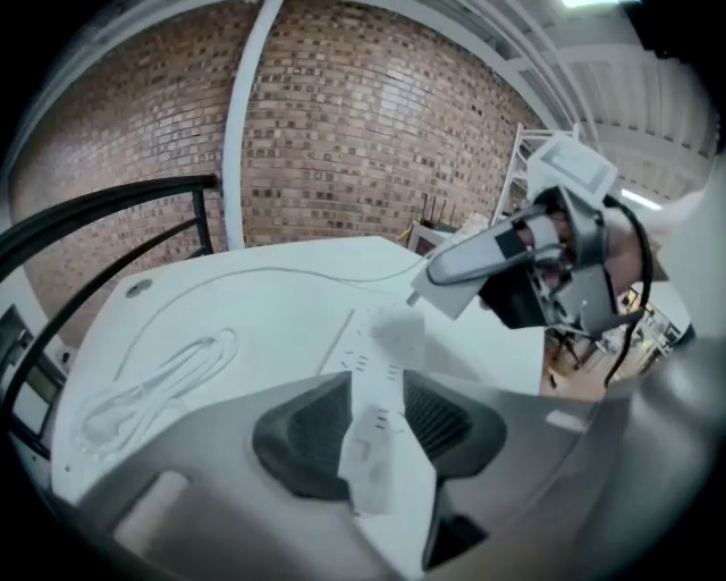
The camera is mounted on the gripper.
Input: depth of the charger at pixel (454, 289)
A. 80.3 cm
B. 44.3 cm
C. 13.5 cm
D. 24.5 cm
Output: C.
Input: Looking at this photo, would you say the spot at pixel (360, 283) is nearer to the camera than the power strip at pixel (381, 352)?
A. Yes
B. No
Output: B.
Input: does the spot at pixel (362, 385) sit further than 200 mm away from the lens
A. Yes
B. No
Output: B.
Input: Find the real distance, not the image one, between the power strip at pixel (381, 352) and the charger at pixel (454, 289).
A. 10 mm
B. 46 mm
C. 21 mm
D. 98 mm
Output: D.
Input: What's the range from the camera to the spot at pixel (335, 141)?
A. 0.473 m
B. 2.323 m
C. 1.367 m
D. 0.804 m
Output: D.
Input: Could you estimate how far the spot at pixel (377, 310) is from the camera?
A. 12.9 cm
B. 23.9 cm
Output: B.
